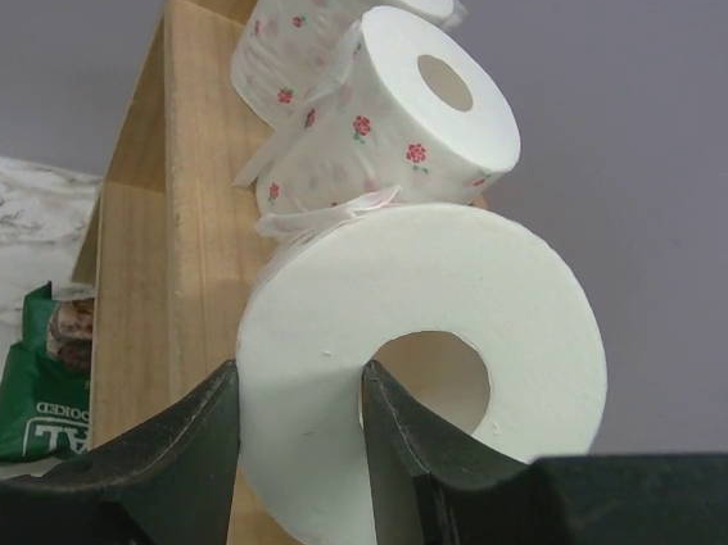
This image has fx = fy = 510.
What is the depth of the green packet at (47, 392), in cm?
55.3
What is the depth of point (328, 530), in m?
0.145
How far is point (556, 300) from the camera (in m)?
0.134
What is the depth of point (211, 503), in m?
0.098
